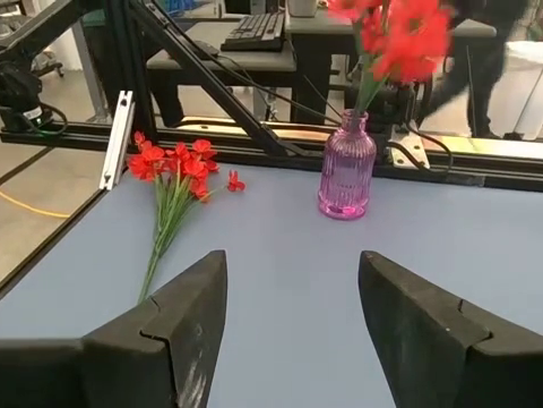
Depth estimate for pixel 58,161, please.
[a] 125.3 centimeters [b] 65.3 centimeters [c] 240.2 centimeters [d] 460.7 centimeters
[c] 240.2 centimeters
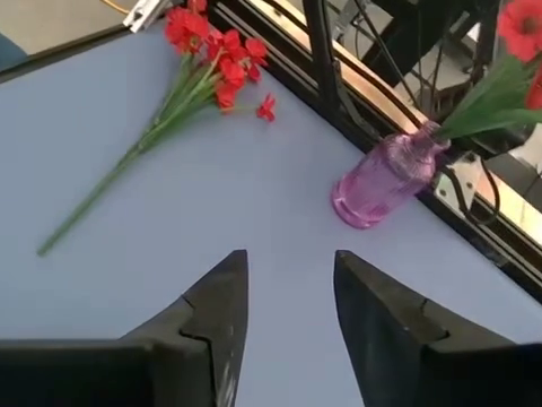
Depth estimate for pixel 328,76, please.
[a] 45.2 centimeters [b] 21.5 centimeters
[a] 45.2 centimeters
